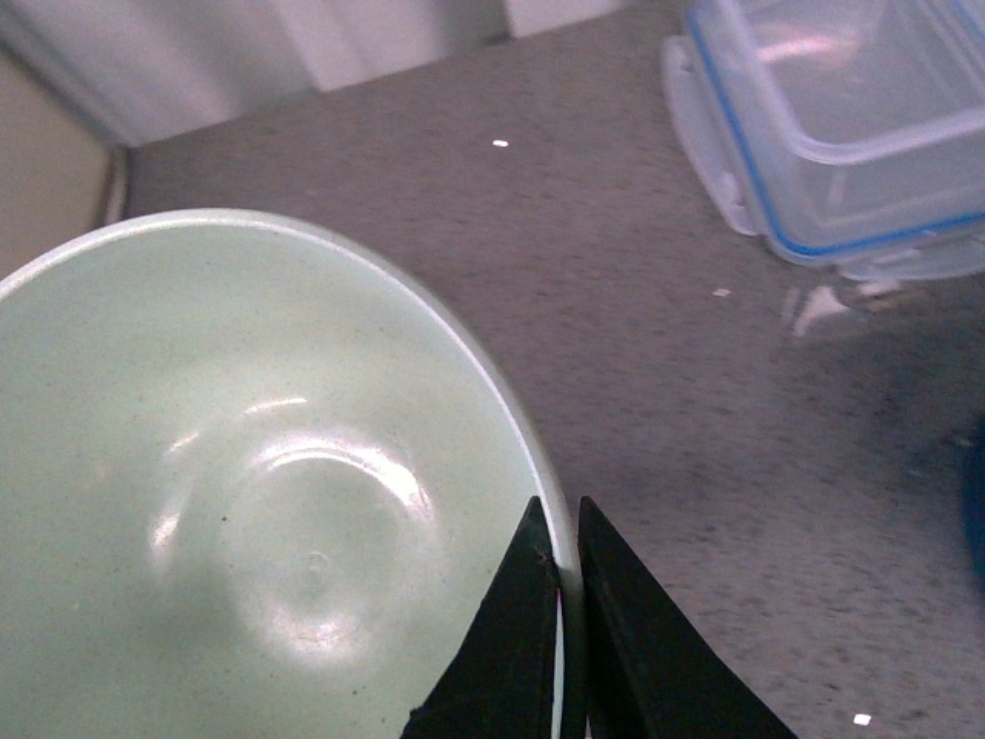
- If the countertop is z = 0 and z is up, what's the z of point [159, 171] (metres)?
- 0.000 metres.
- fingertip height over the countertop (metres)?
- 0.159 metres.
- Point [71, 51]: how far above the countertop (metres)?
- 0.078 metres.
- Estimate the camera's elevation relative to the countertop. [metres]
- 0.258 metres.
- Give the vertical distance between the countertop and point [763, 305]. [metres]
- 0.000 metres.
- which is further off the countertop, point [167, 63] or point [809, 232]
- Point [167, 63].
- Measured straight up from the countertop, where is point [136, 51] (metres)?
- 0.061 metres.
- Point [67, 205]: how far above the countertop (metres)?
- 0.032 metres.
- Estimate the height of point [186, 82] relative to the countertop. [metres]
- 0.027 metres.
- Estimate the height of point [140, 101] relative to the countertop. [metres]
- 0.030 metres.
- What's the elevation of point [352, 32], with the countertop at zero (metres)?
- 0.030 metres.
